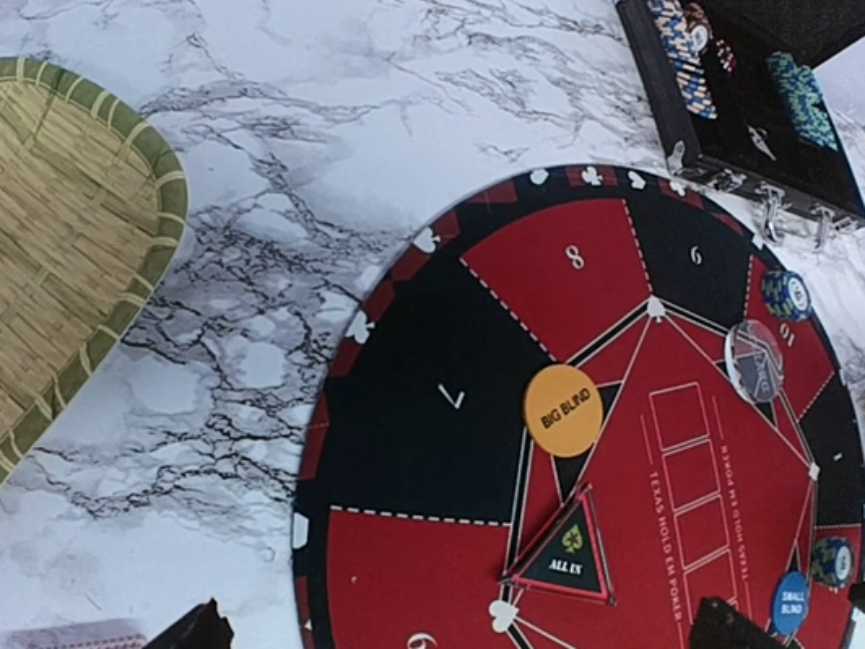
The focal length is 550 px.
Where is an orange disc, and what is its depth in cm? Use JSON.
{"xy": [561, 400], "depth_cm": 28.5}
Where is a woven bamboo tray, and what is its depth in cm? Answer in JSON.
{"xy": [56, 192], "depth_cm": 20.0}
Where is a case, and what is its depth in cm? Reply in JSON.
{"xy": [807, 5], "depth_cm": 40.8}
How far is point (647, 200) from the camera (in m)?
0.353
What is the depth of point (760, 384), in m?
0.351
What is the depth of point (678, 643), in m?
0.281
